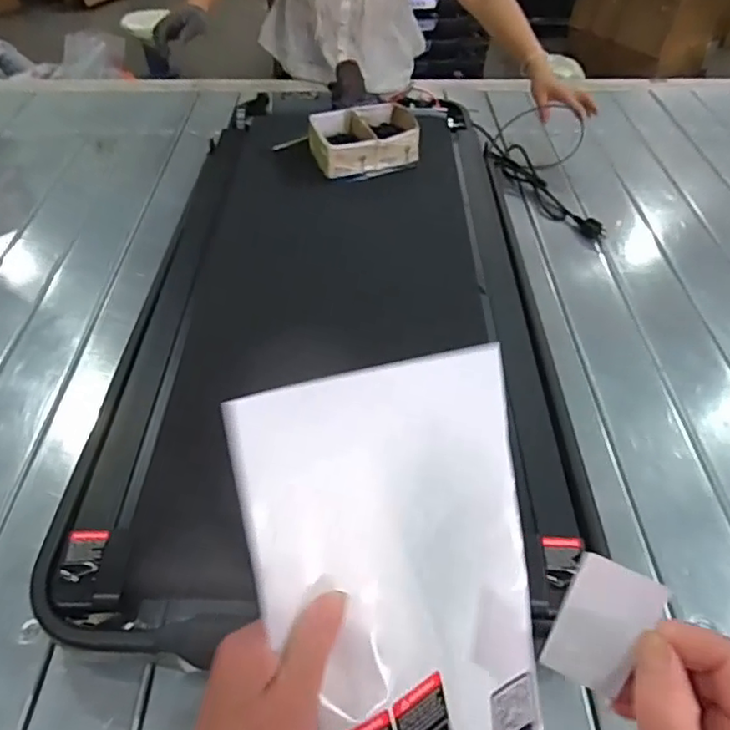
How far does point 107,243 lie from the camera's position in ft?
3.462

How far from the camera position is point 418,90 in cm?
128.9

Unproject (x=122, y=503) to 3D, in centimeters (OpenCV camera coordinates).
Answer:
(-24.7, 14.1, 60.5)

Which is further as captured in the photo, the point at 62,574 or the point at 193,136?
the point at 193,136

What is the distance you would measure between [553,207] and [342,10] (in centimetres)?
69.2

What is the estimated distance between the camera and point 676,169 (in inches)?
50.17

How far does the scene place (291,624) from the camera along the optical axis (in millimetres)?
295

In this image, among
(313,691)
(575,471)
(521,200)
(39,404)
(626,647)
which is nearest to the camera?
(626,647)

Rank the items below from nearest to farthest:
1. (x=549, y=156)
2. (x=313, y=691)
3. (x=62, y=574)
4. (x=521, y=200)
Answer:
(x=313, y=691)
(x=62, y=574)
(x=521, y=200)
(x=549, y=156)

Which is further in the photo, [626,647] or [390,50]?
[390,50]

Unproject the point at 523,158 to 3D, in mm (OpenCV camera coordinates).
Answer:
(329, -430, 1229)

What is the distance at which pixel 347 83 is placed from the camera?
1211 mm

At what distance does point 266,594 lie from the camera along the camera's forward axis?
288 mm

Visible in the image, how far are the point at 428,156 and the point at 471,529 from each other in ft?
2.891

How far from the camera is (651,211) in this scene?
1219mm

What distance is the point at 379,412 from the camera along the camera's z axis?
12.67 inches

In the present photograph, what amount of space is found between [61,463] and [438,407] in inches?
22.27

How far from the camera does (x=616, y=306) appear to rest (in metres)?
0.970

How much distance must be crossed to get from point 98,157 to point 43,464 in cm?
83.5

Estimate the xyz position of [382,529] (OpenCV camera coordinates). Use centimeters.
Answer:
(1.0, 9.0, 32.8)

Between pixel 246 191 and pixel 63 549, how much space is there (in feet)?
2.101

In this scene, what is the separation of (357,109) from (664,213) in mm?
657
